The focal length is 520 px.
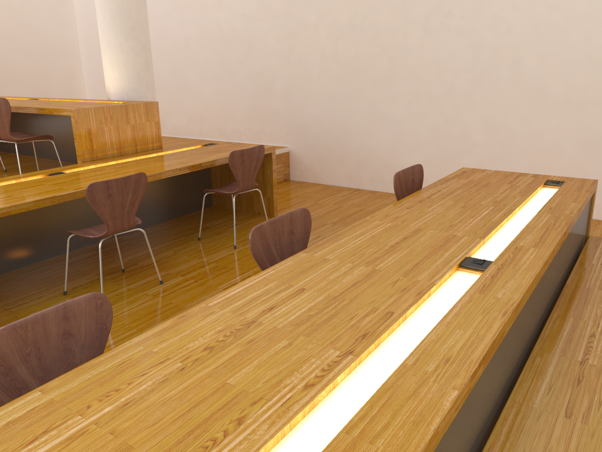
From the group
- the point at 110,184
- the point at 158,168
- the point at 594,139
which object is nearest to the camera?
the point at 110,184

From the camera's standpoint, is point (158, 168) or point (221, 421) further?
point (158, 168)

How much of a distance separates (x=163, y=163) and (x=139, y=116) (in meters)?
0.68

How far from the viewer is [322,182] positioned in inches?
223

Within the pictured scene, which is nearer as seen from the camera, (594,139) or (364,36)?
(594,139)

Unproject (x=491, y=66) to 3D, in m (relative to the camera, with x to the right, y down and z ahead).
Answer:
(1.61, -1.34, 4.39)

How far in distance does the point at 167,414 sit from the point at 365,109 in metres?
4.50

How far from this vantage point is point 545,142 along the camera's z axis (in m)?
4.31

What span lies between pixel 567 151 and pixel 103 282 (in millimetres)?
3650

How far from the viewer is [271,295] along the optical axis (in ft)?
5.04

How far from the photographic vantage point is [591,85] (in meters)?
4.02

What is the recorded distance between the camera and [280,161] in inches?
225

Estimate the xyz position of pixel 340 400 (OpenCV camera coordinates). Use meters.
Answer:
(0.08, 0.36, 1.09)

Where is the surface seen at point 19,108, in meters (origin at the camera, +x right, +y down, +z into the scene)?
(-2.19, -0.91, 4.05)

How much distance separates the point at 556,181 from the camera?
290 centimetres

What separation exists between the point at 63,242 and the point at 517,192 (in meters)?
2.97

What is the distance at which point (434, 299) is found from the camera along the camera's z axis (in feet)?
5.06

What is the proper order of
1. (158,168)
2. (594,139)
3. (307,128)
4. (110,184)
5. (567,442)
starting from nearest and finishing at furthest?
(567,442)
(110,184)
(158,168)
(594,139)
(307,128)

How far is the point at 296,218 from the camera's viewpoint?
209cm

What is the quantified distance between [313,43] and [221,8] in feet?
4.24

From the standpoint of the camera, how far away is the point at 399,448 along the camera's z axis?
3.02ft

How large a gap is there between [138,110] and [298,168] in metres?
2.13

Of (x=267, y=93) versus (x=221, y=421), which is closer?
(x=221, y=421)
